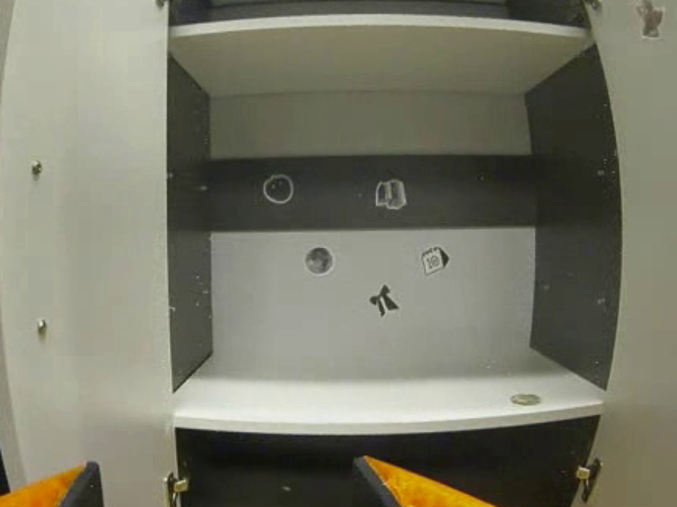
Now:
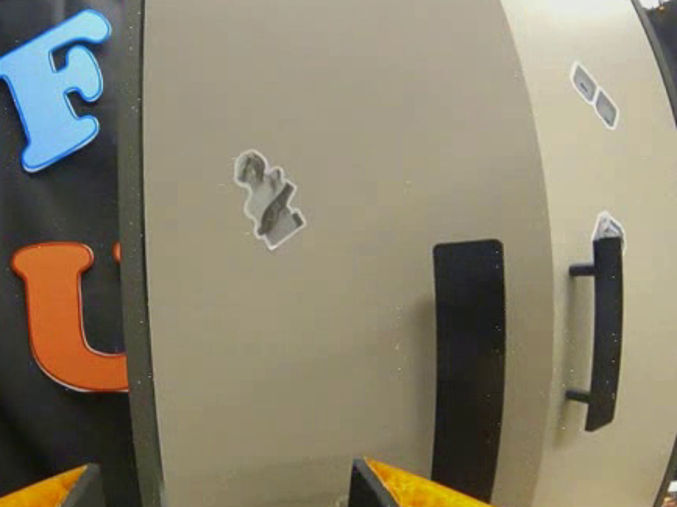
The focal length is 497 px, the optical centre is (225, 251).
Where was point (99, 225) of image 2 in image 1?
hidden
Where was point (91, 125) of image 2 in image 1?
hidden
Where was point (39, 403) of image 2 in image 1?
hidden
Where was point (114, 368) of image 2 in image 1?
hidden
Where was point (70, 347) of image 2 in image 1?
hidden
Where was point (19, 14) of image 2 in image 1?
out of view
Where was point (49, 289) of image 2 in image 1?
hidden
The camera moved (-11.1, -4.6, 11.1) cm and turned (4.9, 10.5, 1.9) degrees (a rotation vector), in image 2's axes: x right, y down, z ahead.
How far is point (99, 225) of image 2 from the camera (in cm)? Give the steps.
In image 1: hidden, so can't triangulate
Estimated depth ≈ 86.7 cm
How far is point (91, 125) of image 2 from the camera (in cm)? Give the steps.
In image 1: hidden, so can't triangulate
Estimated depth ≈ 87.0 cm
